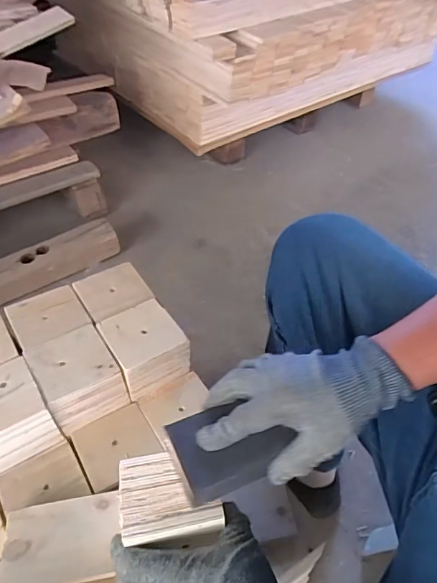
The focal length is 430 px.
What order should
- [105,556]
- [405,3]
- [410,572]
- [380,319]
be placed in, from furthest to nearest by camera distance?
[405,3] → [380,319] → [105,556] → [410,572]

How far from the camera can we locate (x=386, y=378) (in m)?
0.36

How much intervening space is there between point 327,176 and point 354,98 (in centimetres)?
52.9

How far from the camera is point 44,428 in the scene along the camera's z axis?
51.0 cm

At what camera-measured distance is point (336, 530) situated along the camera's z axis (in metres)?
0.74

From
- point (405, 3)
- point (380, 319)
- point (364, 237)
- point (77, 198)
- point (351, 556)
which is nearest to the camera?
point (380, 319)

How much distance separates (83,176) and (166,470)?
1.05 meters

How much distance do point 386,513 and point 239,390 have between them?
0.55m

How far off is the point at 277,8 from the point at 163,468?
127.7cm

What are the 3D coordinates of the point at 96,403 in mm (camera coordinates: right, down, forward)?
(-153, 145, 545)

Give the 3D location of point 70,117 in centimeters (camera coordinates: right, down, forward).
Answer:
(-40.7, -47.3, 127.0)

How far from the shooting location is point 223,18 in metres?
1.12

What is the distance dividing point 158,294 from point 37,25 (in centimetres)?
68.1

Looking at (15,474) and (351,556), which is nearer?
(15,474)

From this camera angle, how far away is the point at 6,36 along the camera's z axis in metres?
1.06

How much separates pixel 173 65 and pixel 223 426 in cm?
118.6

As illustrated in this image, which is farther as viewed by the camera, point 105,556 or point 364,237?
point 364,237

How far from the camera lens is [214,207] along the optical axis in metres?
1.47

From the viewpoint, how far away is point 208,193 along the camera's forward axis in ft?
5.01

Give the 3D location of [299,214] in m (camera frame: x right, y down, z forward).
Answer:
(0.276, -0.250, 1.476)

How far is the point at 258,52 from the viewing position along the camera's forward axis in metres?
1.16

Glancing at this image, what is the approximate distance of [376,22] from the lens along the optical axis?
1.46 m

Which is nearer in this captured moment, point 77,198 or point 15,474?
point 15,474
